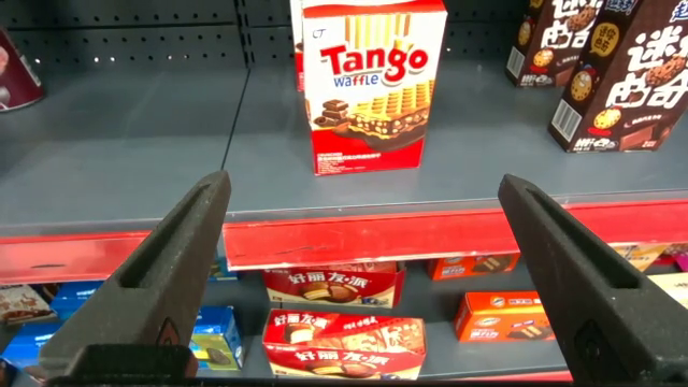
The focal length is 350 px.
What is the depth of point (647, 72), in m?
0.275
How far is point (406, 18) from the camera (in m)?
0.232
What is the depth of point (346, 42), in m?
0.239
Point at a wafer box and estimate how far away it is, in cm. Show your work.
Pixel: (371, 86)
Endpoints: (303, 87), (434, 87)
Size in the image = 434 - 303 = 131 px
True size ~ 10.0 cm
Depth = focal length * true size / size in the image = 350 * 10.0 / 131 = 26.7 cm
